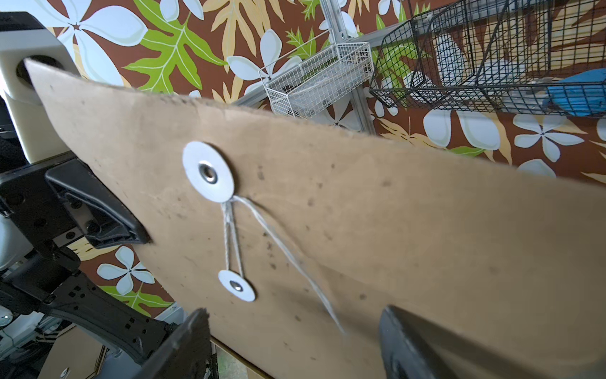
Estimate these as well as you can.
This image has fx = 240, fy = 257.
distance camera to the spot at (450,142) ... 64.0 cm
the spot at (253,200) depth (from camera) ... 8.5 cm
estimated depth of the spot at (39,162) ... 15.7 cm
d(the spot at (206,40), the spot at (450,142)) ... 67.7 cm
distance the spot at (9,23) to the spot at (39,162) ... 7.8 cm
nearer of the spot at (323,324) and the spot at (397,293) ... the spot at (397,293)
farther from camera (the spot at (206,40) vs the spot at (9,23)) ... the spot at (206,40)
